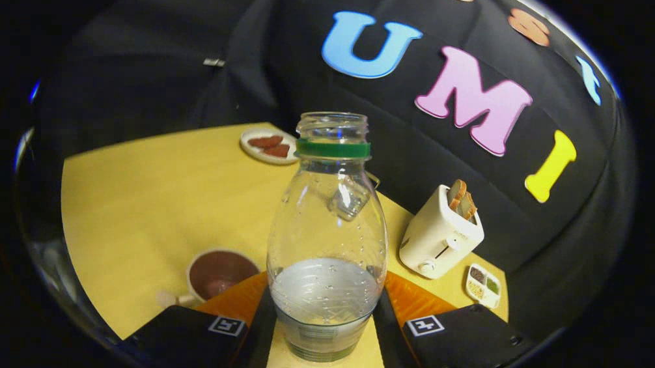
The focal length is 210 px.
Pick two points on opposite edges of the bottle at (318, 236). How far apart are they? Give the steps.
Physical size ≈ 5.7 cm
Opposite edges: (269, 236), (387, 236)
Size in pixels = 387 - 269 = 118 px
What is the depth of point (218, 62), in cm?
72.8
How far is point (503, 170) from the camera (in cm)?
51.5
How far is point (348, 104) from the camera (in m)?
0.677
